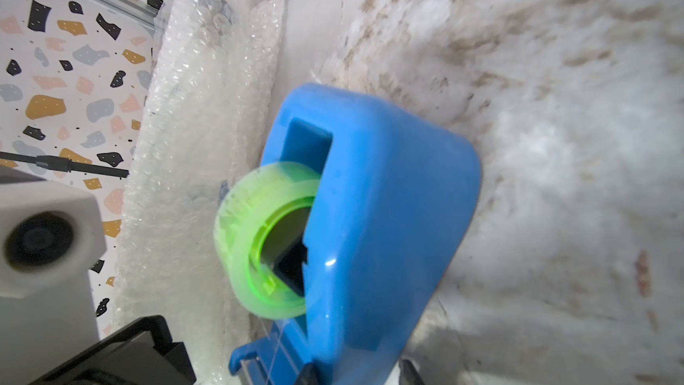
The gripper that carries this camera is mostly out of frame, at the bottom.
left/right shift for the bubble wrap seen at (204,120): 104 mm to the left
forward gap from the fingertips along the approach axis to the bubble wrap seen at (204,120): 123 mm
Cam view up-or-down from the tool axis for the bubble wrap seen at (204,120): Up
